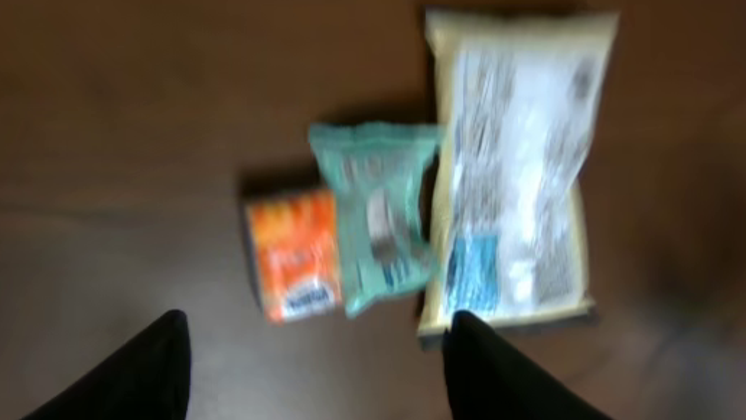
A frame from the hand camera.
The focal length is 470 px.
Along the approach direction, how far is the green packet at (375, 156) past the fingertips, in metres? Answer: 0.191
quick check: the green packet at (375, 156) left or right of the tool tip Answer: right
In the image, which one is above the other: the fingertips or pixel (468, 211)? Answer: pixel (468, 211)
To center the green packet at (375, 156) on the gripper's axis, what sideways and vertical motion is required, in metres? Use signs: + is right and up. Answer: 0.038, -0.045
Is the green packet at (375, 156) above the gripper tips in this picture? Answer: yes
